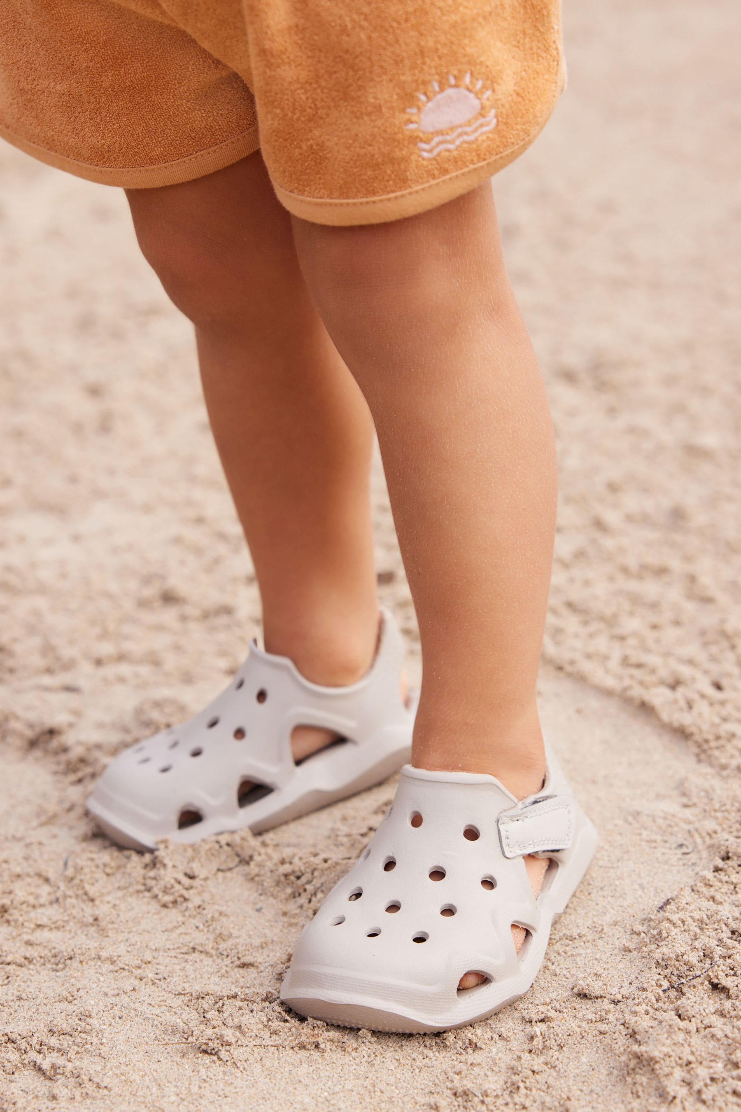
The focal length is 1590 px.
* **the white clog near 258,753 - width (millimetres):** 60
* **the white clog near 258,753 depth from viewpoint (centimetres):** 65.1
